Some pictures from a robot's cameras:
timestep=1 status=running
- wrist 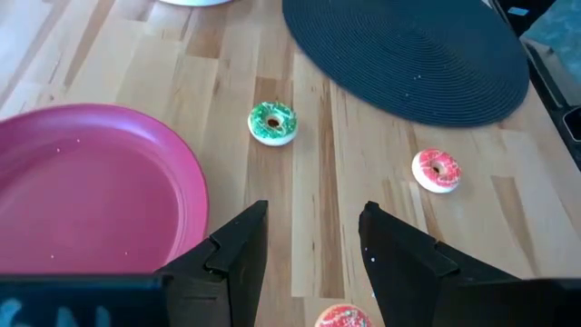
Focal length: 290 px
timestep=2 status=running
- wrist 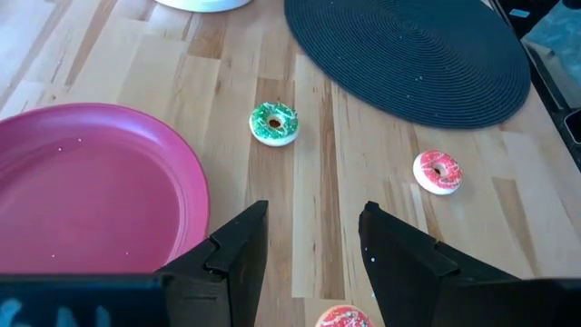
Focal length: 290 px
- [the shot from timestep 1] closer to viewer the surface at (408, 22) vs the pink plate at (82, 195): the pink plate at (82, 195)
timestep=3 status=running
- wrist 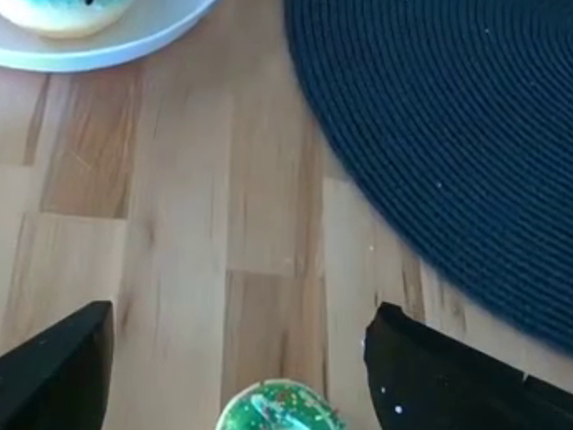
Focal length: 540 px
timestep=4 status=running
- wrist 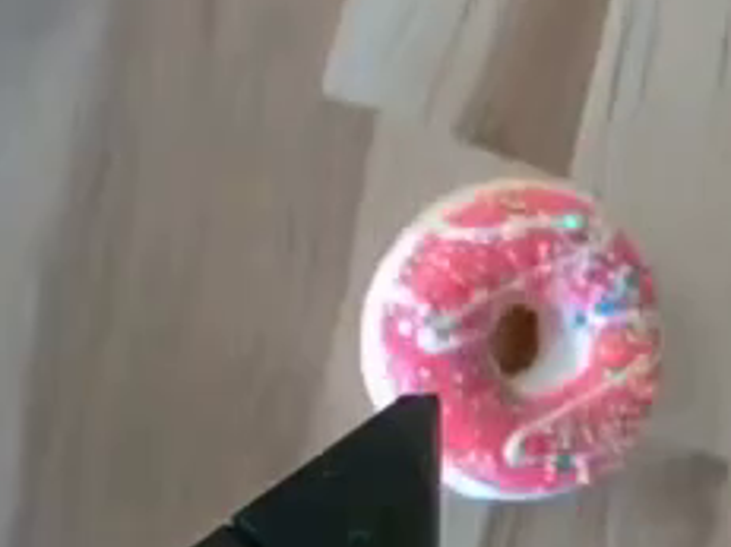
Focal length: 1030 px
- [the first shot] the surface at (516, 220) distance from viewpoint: 306 mm
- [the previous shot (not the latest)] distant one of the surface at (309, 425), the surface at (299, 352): the surface at (299, 352)
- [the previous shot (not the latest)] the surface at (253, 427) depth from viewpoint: 189 mm
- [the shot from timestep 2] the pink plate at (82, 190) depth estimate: 237 mm
